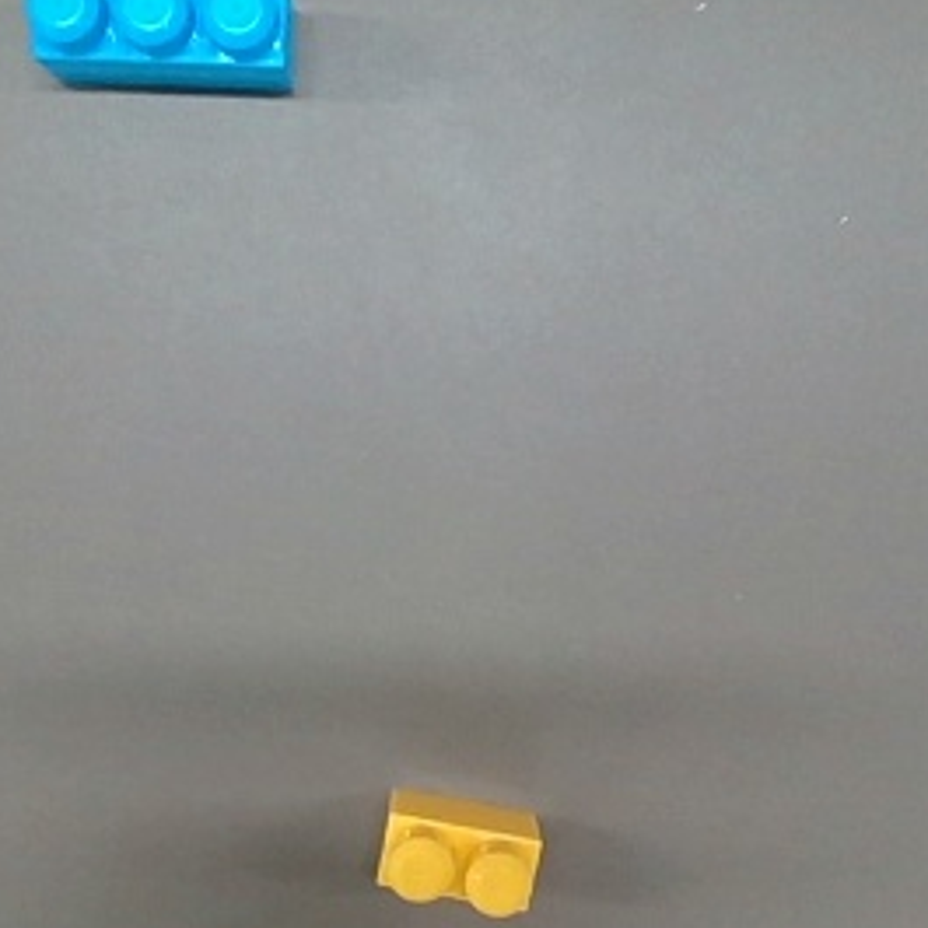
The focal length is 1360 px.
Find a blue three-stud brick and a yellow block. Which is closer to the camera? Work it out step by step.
Blue three-stud brick: pixel (148, 29), depth ≈ 48.8 cm
Yellow block: pixel (449, 852), depth ≈ 53.9 cm
Depths: 48.8 < 53.9
Closer to the camera: blue three-stud brick
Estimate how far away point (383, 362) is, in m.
0.55
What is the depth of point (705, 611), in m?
0.57
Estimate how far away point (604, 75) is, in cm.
53.7
